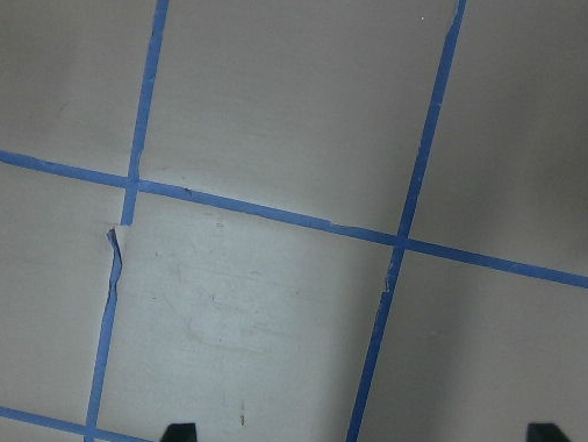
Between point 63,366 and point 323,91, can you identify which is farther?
point 63,366

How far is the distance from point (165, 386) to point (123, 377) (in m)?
0.040

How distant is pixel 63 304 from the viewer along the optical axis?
1.630 ft

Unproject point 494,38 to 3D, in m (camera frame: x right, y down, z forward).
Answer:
(0.167, -0.151, 0.448)

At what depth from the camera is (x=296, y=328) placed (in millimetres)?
485

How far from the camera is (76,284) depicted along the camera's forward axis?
0.494 m

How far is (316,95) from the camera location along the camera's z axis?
0.463 m

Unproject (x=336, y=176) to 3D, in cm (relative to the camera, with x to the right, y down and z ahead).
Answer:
(3.7, -3.9, 46.9)

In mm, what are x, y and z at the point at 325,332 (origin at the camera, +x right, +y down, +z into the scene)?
(29, 101, 484)

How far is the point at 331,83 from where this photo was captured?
18.14 inches

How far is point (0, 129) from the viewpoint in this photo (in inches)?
19.02

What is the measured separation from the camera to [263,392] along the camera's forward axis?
494 mm

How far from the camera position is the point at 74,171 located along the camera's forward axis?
0.483 metres

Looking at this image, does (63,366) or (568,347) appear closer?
(568,347)

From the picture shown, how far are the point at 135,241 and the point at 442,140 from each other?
0.929 feet

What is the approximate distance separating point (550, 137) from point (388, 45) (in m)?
0.158

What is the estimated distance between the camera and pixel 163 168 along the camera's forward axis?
478 millimetres

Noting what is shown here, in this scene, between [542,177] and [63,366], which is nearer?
[542,177]

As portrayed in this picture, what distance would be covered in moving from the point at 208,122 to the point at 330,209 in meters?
0.129

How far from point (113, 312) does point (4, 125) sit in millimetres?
188

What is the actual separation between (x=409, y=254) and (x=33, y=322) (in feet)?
1.143
